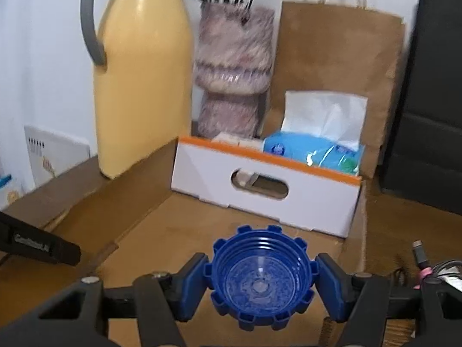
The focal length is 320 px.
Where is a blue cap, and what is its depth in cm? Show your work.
Pixel: (260, 275)
Endpoints: (206, 278), (315, 276)
Size in the image = √((315 − 206)² + (278 − 276)²) = 109 px
Physical size ≈ 4.3 cm
Depth = focal length × physical size / size in the image = 320 × 4.3 / 109 = 12.6 cm
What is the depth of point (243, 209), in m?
0.378
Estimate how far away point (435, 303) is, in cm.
7.4
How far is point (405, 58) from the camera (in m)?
0.466
